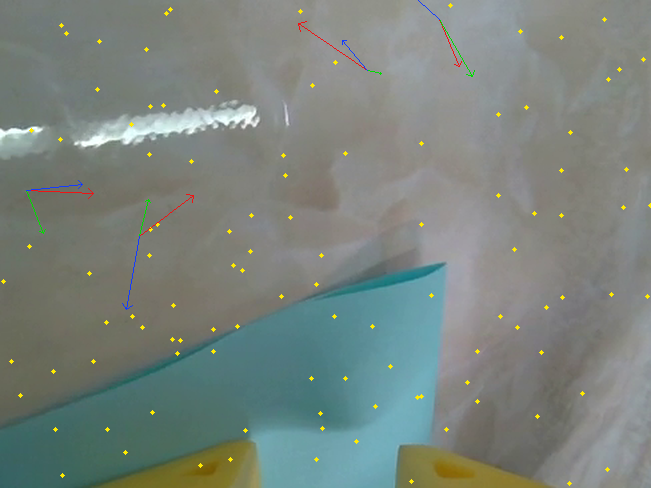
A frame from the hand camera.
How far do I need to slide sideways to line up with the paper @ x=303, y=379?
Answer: Left 0.4 cm
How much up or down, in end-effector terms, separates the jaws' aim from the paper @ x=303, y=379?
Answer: Up 1.3 cm
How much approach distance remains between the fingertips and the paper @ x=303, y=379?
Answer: 0.9 cm
